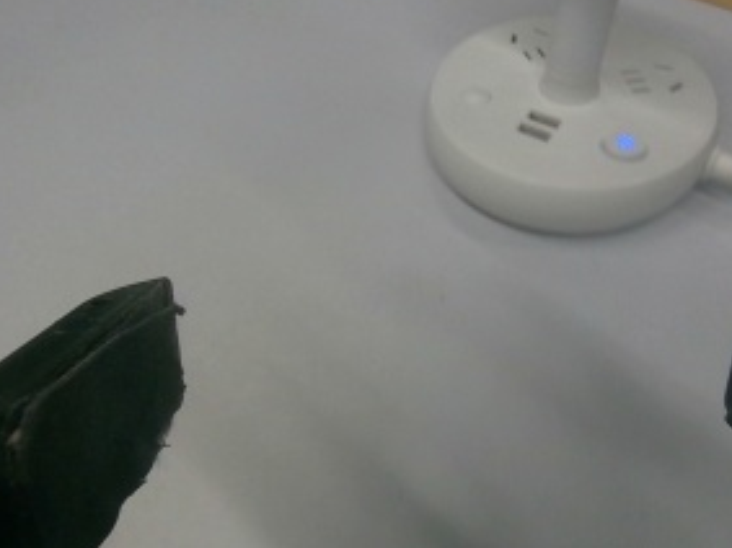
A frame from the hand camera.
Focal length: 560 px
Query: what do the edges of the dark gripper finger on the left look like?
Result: rough and ragged
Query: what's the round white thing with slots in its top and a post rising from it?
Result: a base with power and usb sockets
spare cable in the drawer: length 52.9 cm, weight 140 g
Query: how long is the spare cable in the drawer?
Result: the spare cable is 52.9 cm long.
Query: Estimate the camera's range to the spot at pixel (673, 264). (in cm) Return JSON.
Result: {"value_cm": 20.5}
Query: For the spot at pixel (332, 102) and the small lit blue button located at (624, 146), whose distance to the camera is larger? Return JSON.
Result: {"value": "spot at pixel (332, 102)"}
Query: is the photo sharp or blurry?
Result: blurry
